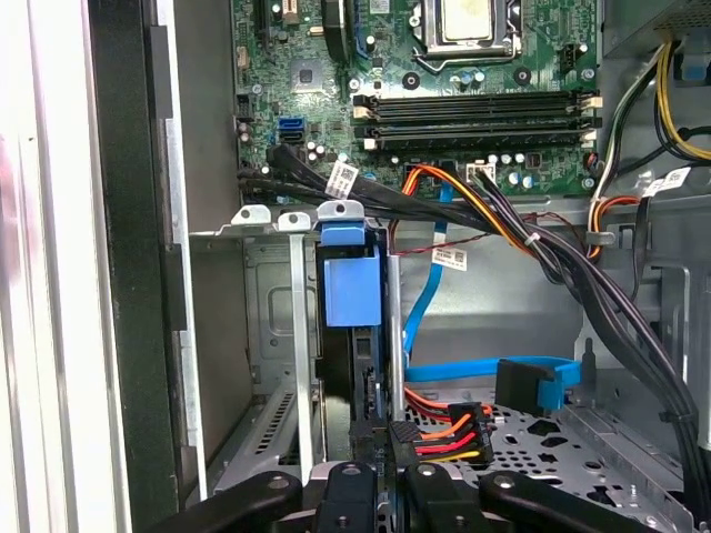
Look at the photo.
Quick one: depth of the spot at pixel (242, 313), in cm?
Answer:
approx. 31.2 cm
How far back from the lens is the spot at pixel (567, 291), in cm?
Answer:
approx. 32.3 cm
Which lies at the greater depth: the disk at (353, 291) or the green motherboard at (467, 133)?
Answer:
the green motherboard
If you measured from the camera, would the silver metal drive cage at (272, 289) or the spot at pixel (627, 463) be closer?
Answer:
the spot at pixel (627, 463)
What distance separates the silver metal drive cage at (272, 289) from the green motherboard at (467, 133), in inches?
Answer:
approx. 6.8 in
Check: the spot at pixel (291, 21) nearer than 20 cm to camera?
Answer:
no
